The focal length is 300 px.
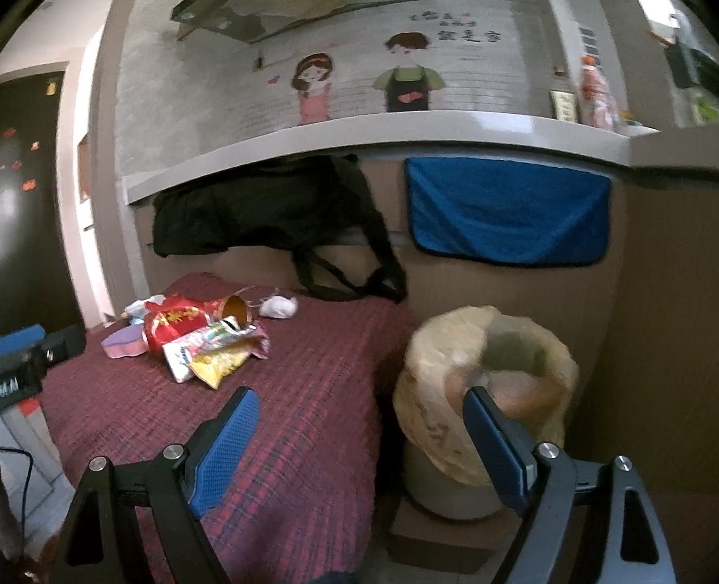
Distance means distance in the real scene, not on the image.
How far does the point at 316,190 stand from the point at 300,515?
1.626 feet

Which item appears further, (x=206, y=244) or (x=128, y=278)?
(x=128, y=278)

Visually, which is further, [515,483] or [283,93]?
[283,93]

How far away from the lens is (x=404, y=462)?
411mm

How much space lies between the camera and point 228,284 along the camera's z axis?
2.252ft

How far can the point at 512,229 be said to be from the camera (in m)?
0.430

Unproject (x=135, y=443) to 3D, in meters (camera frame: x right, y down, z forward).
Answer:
(-0.245, 0.160, 0.221)

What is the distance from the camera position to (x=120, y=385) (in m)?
0.313

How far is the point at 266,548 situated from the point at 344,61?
1.358 m

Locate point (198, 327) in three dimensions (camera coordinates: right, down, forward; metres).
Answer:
(-0.231, 0.048, 0.380)

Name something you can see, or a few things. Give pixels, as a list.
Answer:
- yellowish plastic bag (487, 382)

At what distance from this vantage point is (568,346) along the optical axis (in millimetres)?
459

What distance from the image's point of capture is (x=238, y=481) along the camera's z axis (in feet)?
0.656

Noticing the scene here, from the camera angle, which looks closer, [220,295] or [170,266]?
[220,295]

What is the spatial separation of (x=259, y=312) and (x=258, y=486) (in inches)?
13.62

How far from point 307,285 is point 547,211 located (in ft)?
1.514

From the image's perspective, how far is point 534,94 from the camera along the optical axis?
72.4cm

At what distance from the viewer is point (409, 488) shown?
0.409 meters
